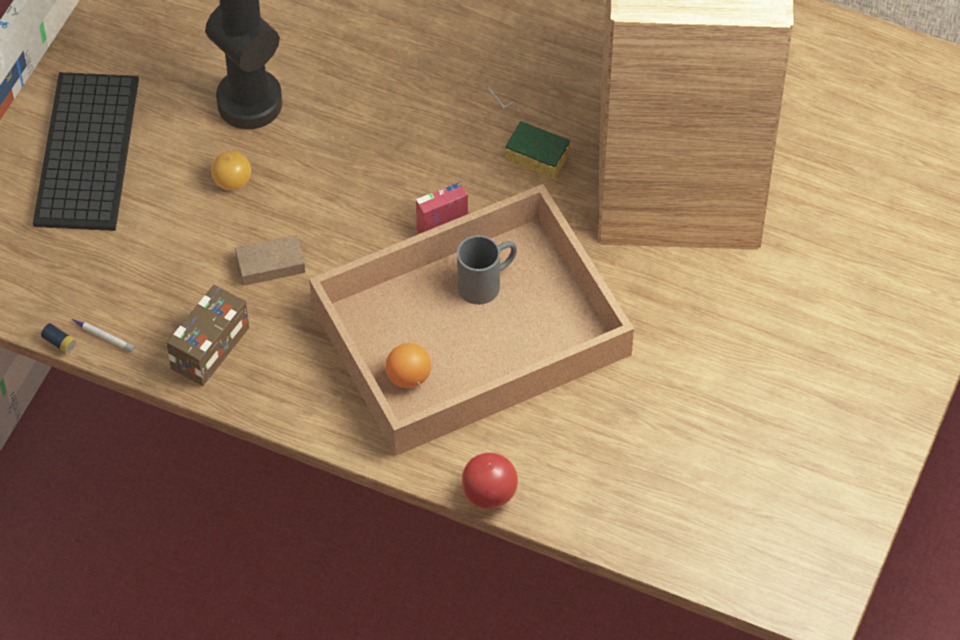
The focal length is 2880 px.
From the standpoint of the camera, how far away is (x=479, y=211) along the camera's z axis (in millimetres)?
4446

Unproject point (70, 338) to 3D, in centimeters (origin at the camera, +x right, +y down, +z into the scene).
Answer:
(-62.4, 2.8, 437.8)

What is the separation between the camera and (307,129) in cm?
462.6

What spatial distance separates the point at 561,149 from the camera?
455.7cm

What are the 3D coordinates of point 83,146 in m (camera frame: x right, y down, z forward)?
(-0.632, -0.277, 4.587)

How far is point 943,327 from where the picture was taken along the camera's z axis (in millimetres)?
4419

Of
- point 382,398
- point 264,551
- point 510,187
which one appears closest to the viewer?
point 382,398

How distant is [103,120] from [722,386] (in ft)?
3.574

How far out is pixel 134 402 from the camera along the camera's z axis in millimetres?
5193

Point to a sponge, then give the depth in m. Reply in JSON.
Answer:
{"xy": [537, 149], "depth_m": 4.557}

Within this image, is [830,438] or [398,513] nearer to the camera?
[830,438]

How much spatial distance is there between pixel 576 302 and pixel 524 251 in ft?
0.408

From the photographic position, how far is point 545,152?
14.941 ft

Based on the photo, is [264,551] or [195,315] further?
[264,551]

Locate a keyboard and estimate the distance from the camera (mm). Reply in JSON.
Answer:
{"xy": [86, 151], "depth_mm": 4585}

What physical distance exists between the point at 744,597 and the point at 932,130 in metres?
0.912

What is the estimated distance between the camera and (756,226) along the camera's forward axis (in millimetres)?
4446

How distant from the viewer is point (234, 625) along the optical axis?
4.947 meters

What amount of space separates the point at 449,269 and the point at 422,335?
12.9cm
